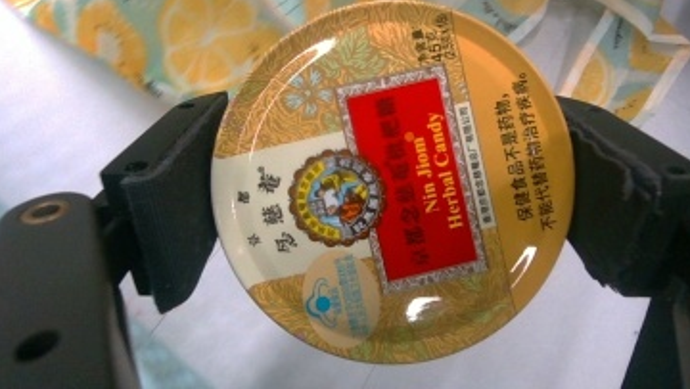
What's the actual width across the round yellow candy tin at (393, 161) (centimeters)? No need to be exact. about 6 centimeters
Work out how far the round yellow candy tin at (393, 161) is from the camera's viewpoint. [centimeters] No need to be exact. about 7 centimeters
